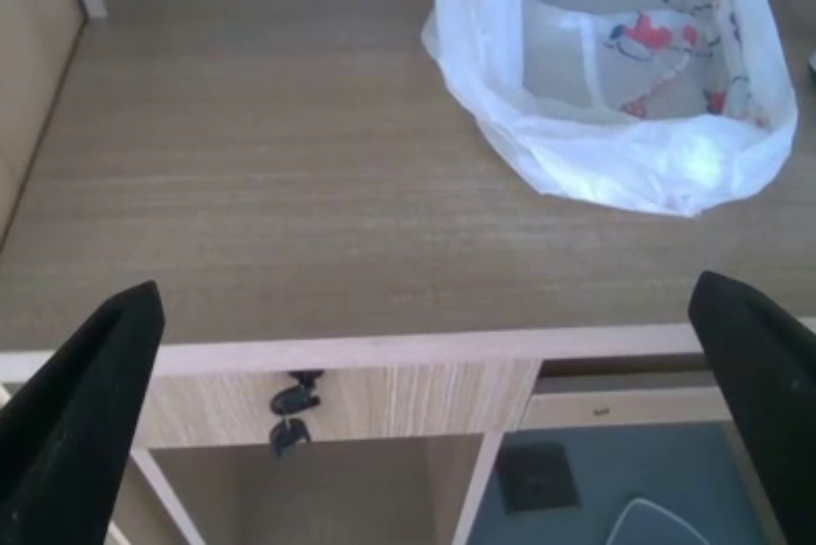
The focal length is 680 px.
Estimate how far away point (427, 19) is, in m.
0.537
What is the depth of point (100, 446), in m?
0.097
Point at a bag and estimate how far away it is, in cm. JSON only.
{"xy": [612, 69], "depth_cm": 49.2}
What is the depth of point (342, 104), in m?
0.478
